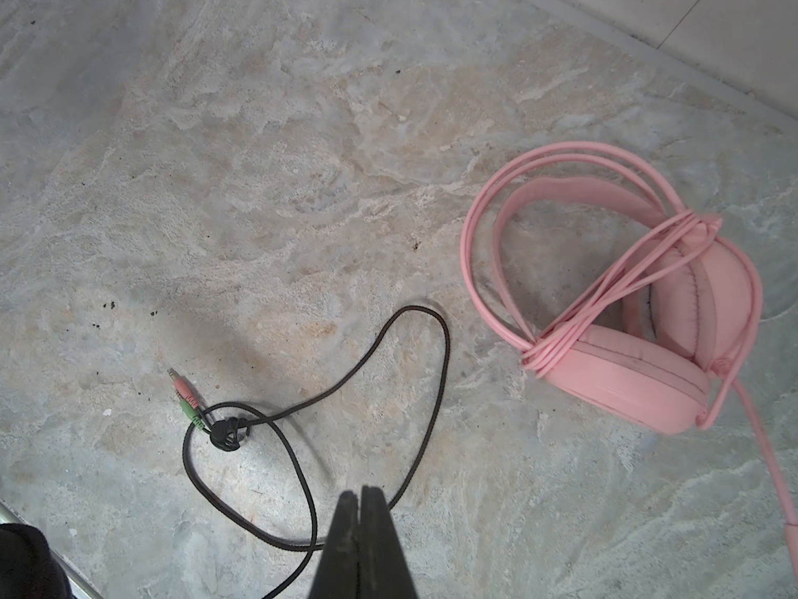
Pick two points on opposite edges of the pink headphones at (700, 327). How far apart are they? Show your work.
Real size ≈ 13.2 cm
Edge pixels: (628, 420), (751, 263)
Apparent size = √((751 - 628)² + (420 - 263)²) = 199 px
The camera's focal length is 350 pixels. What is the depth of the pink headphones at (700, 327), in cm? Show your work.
Distance = focal length · real size / apparent size = 350 · 13.2 / 199 = 23.2 cm
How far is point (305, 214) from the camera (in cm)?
36.6
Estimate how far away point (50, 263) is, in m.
0.38
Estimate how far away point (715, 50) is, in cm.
34.9
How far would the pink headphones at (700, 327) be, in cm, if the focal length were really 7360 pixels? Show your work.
Distance = focal length · real size / apparent size = 7360 · 13.2 / 199 = 488.2 cm
